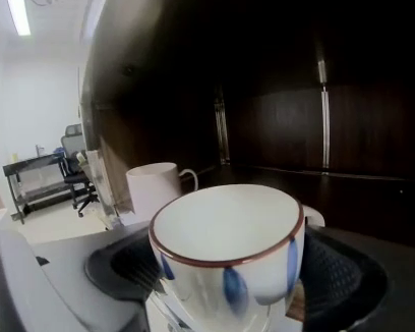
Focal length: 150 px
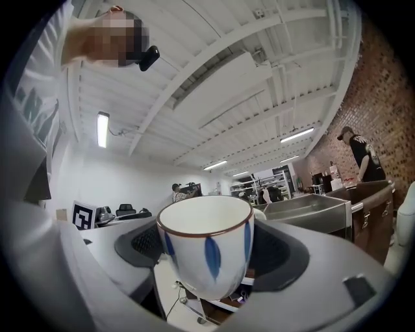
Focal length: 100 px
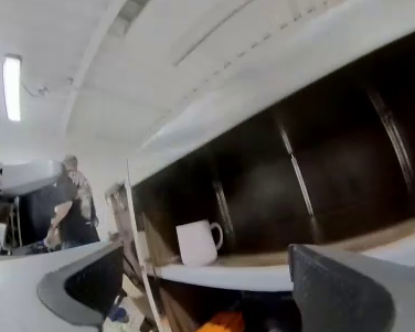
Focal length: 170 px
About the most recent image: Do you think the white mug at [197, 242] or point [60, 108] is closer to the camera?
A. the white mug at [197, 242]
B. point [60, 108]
A
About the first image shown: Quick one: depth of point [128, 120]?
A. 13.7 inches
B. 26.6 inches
A
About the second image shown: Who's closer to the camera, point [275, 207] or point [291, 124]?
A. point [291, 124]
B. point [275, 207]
B
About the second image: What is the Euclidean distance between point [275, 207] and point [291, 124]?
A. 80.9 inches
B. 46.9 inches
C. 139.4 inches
C
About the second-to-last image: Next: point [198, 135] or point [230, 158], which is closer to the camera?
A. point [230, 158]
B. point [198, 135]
B
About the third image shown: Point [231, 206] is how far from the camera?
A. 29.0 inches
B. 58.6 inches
A
